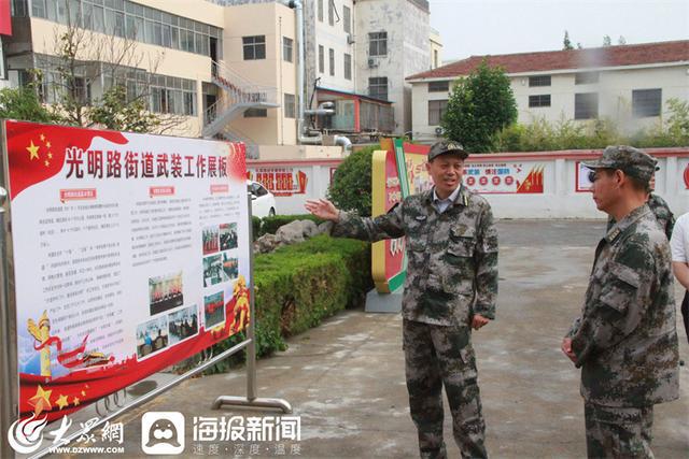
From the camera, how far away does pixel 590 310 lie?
257 cm

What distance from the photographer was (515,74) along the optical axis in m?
35.7

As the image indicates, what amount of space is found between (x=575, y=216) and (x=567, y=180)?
1.02 metres

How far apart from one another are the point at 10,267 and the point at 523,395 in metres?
3.48

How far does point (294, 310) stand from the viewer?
6.32 m

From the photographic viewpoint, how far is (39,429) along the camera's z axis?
259 cm

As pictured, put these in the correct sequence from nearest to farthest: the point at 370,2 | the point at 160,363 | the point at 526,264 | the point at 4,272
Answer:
the point at 4,272
the point at 160,363
the point at 526,264
the point at 370,2

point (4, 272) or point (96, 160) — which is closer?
point (4, 272)

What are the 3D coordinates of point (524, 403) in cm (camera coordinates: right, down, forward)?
(119, 116, 448)

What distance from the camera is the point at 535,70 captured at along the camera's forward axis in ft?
115

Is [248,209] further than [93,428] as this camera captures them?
Yes

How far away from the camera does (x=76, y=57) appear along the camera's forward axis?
21.2 m

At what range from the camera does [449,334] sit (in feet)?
10.7

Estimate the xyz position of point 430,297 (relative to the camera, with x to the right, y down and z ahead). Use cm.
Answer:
(42, 33, 331)

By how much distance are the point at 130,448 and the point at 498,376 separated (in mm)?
2694

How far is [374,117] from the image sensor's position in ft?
135

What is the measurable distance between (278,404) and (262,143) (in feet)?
106

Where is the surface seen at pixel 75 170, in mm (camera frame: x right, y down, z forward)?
(-1065, -235, 2684)

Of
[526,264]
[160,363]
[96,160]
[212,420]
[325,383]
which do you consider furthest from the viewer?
[526,264]

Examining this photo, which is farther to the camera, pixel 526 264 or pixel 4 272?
pixel 526 264

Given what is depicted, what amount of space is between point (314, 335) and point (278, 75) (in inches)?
1182

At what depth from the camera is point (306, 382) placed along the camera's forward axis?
5.02 meters

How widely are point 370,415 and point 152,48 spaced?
91.3ft
